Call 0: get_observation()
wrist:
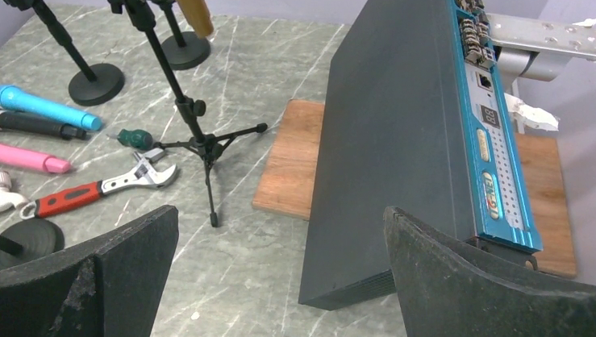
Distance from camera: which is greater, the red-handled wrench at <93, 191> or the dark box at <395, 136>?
Farther: the red-handled wrench
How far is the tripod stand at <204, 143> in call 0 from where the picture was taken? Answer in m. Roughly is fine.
Its depth is about 0.52m.
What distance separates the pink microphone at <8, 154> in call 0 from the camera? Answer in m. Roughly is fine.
Around 0.58m.
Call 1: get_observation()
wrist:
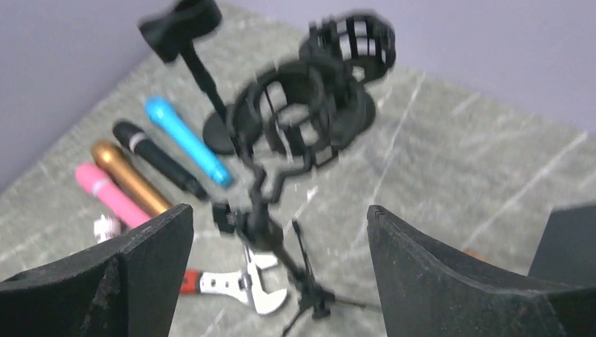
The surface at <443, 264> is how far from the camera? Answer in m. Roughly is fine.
Somewhere near 0.08m.
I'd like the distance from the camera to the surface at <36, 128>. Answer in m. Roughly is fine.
The camera is 0.69m from the surface at <36, 128>.
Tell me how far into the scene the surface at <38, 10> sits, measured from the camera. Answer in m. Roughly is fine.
It's about 0.60m away.
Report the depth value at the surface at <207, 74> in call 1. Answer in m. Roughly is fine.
It's 0.49m away.
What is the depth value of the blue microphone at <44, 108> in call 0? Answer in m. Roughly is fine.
Close to 0.64m.
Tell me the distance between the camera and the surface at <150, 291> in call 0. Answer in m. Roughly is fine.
I'd estimate 0.12m.
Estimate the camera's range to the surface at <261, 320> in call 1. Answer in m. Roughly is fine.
About 0.46m from the camera.
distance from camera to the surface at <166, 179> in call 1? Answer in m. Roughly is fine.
Maybe 0.59m.
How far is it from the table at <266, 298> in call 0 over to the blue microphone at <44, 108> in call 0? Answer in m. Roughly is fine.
Estimated: 0.54m.
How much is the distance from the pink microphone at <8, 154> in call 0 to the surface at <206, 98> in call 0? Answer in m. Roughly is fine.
Around 0.35m.
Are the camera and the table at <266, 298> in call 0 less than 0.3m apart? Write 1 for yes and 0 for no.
0
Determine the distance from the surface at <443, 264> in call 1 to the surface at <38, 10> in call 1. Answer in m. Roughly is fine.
approx 0.78m
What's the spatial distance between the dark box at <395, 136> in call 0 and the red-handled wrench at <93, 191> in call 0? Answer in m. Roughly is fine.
Roughly 0.48m in a straight line.
